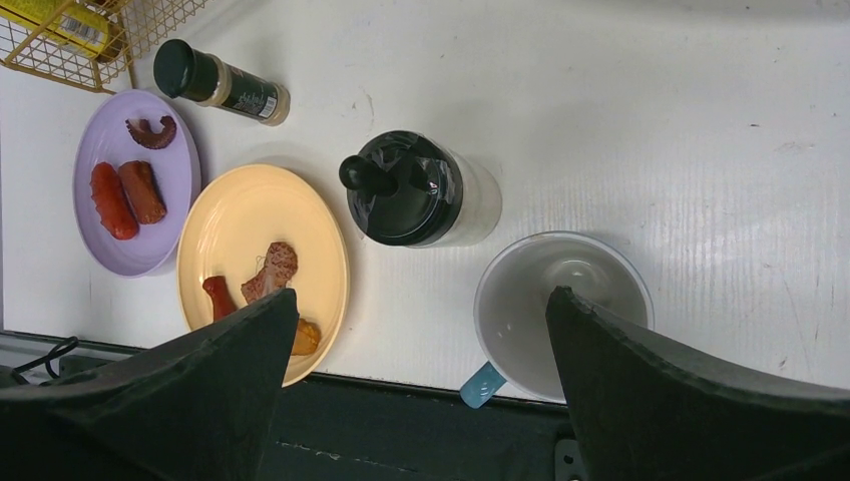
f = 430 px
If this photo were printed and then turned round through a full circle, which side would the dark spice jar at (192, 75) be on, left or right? Left
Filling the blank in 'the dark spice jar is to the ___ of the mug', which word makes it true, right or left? Left
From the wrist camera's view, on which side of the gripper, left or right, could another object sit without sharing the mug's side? Left
